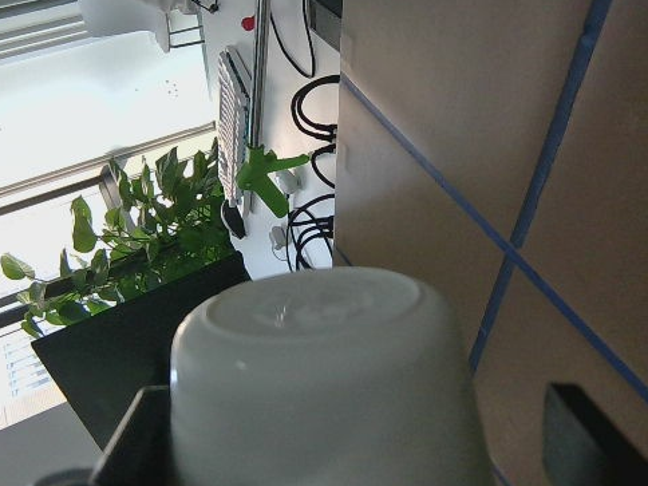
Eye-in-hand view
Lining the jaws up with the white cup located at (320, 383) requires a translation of 1.0cm to the left and 2.5cm up.
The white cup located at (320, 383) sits 11.4cm from the camera.
